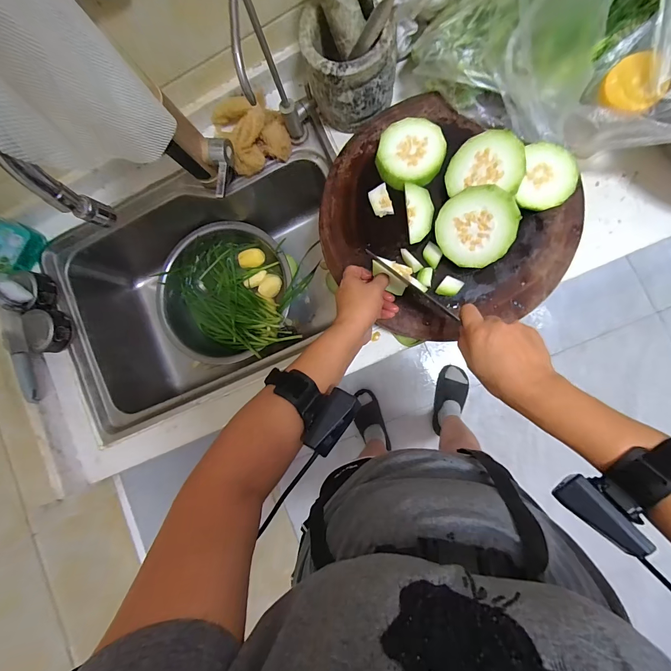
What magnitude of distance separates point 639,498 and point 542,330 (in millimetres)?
1162

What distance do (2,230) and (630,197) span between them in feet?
3.575

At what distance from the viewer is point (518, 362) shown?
345mm

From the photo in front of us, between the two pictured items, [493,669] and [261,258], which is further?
[261,258]

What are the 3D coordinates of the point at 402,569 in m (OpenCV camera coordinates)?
(0.047, 0.163, 0.227)

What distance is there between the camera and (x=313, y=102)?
56.3cm

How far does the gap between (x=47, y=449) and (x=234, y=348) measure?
0.386m

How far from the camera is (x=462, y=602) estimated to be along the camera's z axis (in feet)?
0.674

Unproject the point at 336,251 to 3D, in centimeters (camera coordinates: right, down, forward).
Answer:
(0.1, -13.7, 53.3)

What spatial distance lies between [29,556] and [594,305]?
5.561 ft

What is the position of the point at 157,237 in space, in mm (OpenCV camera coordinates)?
(-479, -264, 879)

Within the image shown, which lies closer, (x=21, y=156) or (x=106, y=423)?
(x=21, y=156)

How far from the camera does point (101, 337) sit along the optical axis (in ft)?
2.360

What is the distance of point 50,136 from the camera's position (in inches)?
11.93

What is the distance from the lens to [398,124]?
494mm

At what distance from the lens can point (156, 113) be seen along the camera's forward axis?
39.1 cm

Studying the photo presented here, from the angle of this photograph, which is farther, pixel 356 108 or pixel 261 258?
pixel 261 258

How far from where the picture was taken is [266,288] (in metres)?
0.766

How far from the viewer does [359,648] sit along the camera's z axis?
0.183 metres

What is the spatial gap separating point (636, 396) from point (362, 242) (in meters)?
1.378

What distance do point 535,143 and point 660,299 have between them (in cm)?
114.1

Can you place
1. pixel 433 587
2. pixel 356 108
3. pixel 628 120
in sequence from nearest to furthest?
pixel 433 587, pixel 628 120, pixel 356 108

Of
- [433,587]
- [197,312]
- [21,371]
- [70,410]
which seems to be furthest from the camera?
[197,312]
